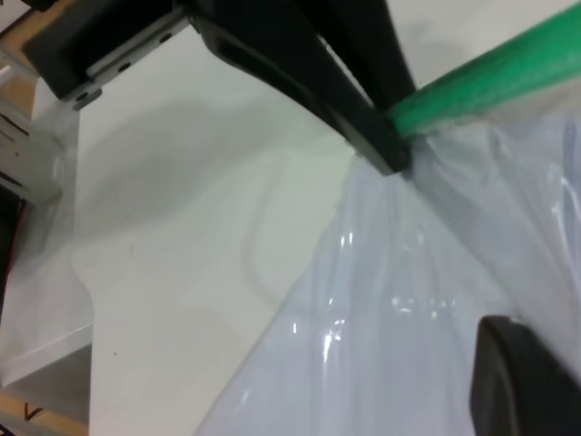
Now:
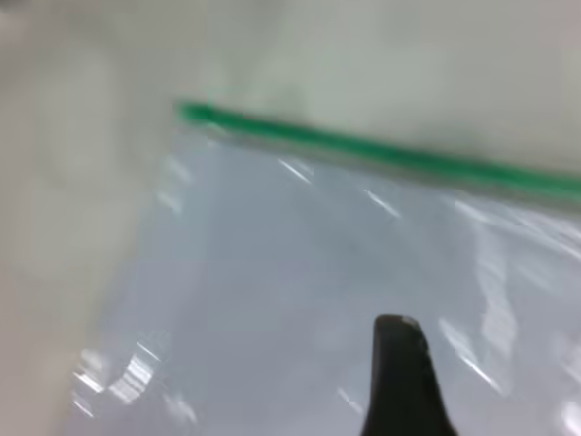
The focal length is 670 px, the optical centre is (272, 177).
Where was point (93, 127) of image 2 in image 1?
[337, 201]
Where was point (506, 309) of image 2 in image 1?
out of view
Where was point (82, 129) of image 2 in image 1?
[324, 200]
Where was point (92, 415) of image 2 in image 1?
out of view
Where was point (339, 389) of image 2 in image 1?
out of view
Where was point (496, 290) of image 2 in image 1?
out of view
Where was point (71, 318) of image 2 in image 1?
[253, 407]
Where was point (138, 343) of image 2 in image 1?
out of view
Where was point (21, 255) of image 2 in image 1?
[218, 313]
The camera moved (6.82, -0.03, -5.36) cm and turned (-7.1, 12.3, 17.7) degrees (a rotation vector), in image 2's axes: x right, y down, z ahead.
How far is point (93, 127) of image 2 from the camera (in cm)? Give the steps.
Match in image 1: (337, 201)
Lens distortion: small
With the camera's turn undone = (337, 201) rotated by (7.1, -12.3, -17.7) degrees = (186, 120)
Disparity in x = 186 - 93 = 93 px
Pixels from centre = 186 - 272 = -86 px
Depth = (focal length · move right - pixels from centre · move ahead) / disparity = (670 · 6.82 - (-86) · (-5.36)) / 93 = (4569.4 - 460.96) / 93 = 4108.44 / 93 = 44.2 cm
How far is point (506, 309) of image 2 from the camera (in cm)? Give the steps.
Match in image 1: out of view, so can't triangulate
Estimated depth ≈ 28.9 cm
